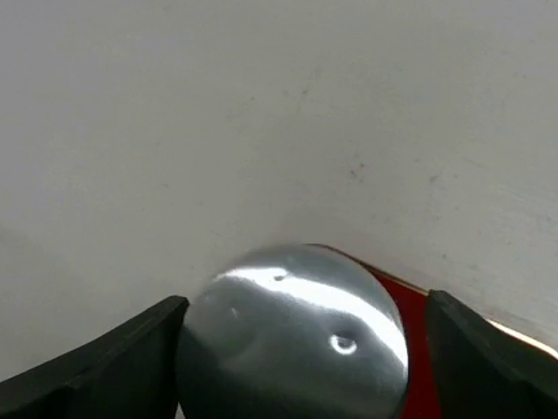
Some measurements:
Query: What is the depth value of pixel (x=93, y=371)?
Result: Roughly 92 millimeters
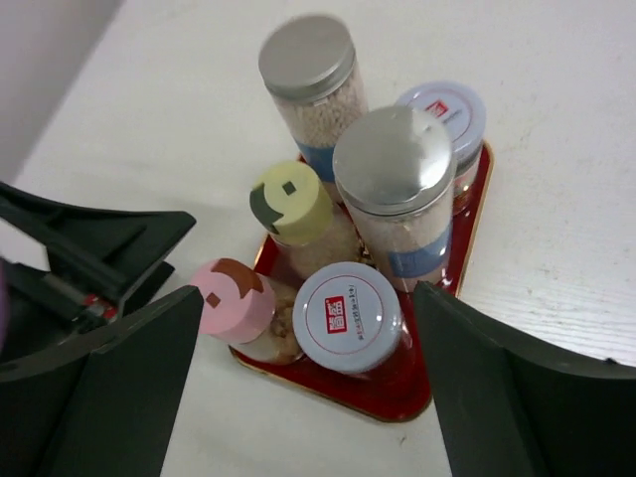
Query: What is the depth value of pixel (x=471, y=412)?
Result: Roughly 95 millimeters
